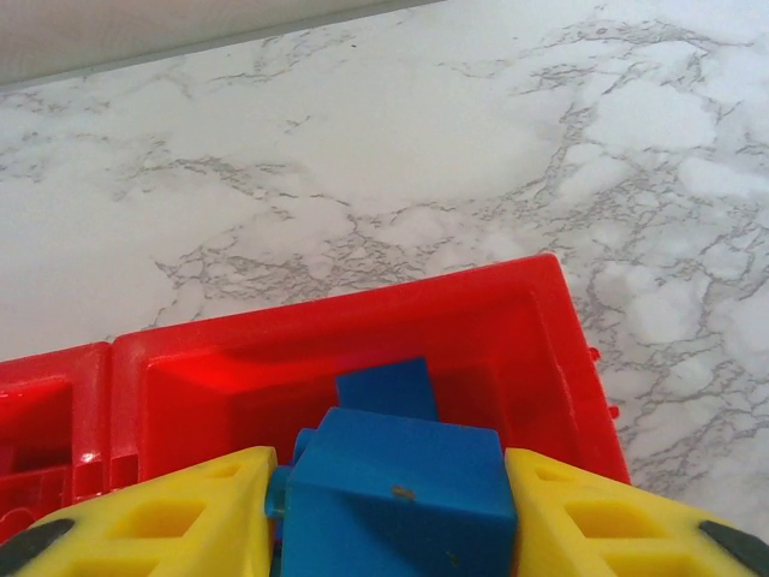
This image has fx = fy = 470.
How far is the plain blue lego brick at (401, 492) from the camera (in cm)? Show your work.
Real size ≈ 3.8 cm
Edge pixels: (285, 492), (511, 492)
Size in the image = 511 - 285 = 226 px
Depth = focal length * real size / size in the image = 470 * 3.8 / 226 = 7.9 cm
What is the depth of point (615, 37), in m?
0.245
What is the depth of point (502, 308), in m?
0.124
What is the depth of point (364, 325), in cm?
12.3
